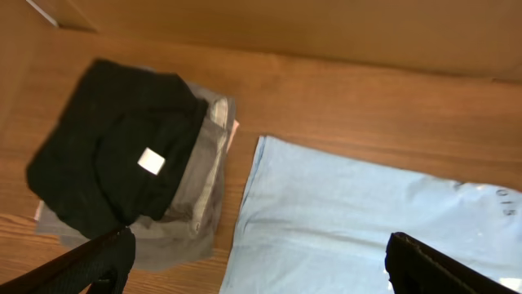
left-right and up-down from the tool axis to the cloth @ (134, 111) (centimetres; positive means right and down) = -17.2, 4.1
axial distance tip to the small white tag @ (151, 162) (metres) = 0.258
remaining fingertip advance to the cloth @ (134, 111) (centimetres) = 27.2
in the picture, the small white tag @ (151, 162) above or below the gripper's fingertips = above
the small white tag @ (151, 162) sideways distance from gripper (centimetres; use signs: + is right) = -15.7
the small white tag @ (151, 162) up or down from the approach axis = down
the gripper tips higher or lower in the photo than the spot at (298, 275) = higher
